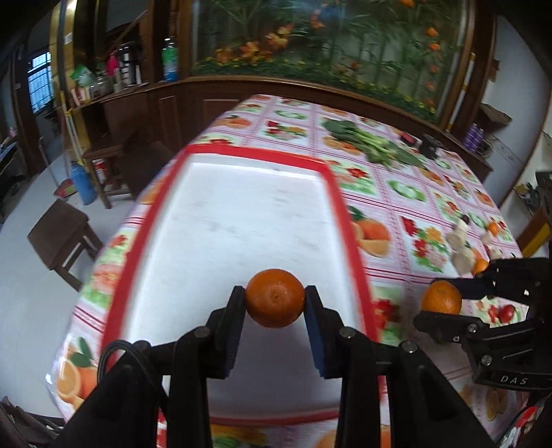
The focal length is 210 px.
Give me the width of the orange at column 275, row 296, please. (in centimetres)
3.1 centimetres
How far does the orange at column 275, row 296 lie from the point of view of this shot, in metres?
0.104 metres
